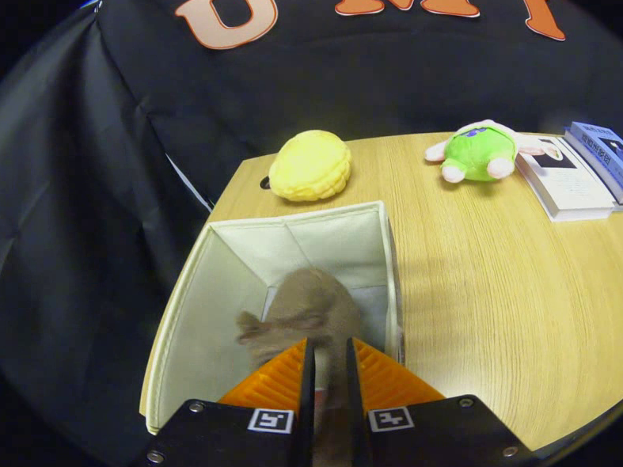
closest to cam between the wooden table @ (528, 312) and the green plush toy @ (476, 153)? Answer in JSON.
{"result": "wooden table"}
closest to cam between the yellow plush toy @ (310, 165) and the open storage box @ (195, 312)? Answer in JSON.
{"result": "open storage box"}
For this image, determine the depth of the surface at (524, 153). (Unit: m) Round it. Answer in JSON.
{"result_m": 0.31}
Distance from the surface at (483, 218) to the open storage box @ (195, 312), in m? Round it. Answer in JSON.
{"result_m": 0.42}
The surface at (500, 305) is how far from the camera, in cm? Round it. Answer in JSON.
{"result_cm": 26}
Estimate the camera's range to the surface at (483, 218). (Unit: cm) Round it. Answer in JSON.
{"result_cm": 35}
